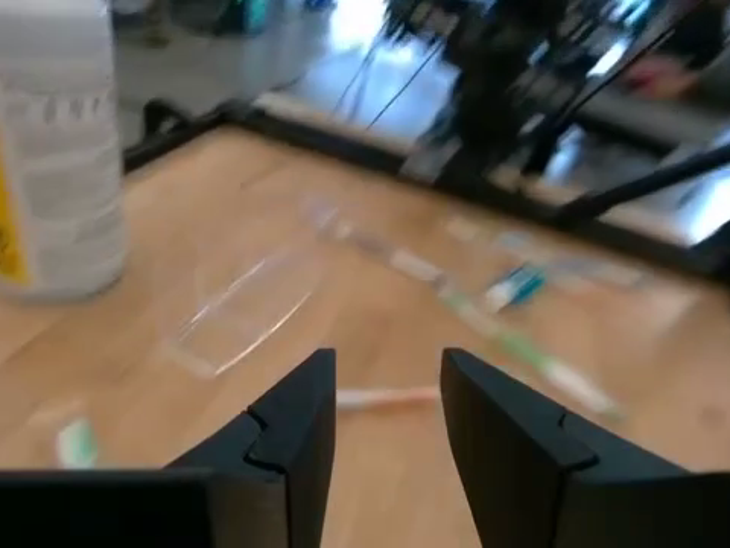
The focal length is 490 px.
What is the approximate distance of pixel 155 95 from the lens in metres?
2.766

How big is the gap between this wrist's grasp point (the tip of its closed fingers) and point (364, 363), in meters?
0.294

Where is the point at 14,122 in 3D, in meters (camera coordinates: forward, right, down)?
(0.287, -0.213, -0.092)

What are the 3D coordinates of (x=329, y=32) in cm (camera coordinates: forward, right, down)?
(483.2, -35.9, -236.8)

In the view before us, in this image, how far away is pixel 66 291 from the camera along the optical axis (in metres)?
0.372

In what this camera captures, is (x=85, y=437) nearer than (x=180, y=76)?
Yes

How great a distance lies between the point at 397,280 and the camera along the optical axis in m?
0.500

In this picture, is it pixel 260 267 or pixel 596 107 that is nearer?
pixel 260 267

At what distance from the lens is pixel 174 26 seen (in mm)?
4034

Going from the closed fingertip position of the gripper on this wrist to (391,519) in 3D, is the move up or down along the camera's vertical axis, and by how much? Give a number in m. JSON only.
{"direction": "down", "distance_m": 0.129}

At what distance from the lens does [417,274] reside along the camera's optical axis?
517 mm

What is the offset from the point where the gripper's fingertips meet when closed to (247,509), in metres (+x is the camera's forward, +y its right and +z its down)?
(-0.066, -0.015, 0.001)

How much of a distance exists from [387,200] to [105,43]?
386mm

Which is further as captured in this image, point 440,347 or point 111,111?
point 440,347

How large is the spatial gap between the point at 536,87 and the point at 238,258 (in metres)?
0.319

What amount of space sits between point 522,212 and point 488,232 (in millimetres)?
74

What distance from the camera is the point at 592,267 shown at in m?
0.609

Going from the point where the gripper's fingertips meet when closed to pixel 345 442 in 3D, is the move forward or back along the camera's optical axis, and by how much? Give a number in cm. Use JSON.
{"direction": "forward", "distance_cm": 22.5}

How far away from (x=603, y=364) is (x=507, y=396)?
43.6cm

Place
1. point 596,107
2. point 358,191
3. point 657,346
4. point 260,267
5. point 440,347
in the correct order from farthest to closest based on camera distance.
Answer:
point 596,107, point 358,191, point 657,346, point 260,267, point 440,347

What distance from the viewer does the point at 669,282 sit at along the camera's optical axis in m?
0.625

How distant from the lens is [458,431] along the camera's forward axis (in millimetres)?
94

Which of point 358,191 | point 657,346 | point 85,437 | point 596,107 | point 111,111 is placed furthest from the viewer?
point 596,107

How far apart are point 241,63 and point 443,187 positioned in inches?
133.18

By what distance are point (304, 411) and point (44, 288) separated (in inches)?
14.67

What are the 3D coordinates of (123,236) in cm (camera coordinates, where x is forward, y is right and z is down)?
(40.4, -20.3, -3.1)

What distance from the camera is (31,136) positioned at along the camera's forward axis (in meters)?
0.296
